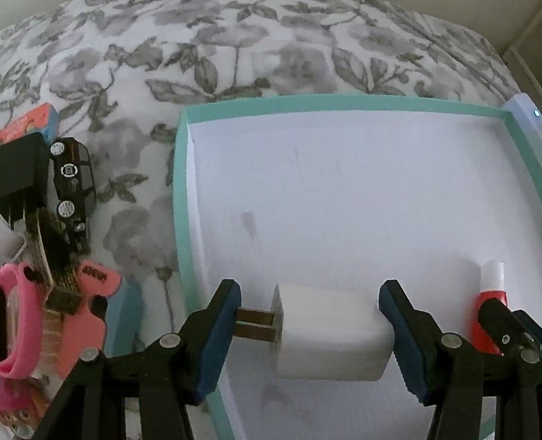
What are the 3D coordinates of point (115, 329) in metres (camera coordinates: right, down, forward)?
(-0.079, 0.054, 0.121)

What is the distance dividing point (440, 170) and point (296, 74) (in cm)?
13.7

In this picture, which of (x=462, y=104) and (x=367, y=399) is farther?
(x=462, y=104)

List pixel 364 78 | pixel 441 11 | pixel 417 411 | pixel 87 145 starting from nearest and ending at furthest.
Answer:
pixel 417 411 → pixel 87 145 → pixel 364 78 → pixel 441 11

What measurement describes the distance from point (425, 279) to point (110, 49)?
0.33 meters

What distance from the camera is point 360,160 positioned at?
0.597 ft

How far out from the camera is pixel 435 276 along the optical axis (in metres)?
0.16

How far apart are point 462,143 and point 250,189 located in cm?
18.5

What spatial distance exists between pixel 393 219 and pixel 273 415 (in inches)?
5.41

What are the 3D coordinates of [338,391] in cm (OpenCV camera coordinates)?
(3.4, 9.3, 13.2)

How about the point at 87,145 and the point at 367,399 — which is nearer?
the point at 367,399

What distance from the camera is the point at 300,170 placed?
0.576 feet

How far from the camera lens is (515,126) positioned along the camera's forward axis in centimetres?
19.2

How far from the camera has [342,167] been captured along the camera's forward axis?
0.588 feet

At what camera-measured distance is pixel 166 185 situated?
6.64 inches

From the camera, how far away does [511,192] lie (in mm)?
190

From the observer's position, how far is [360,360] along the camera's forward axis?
0.09 m
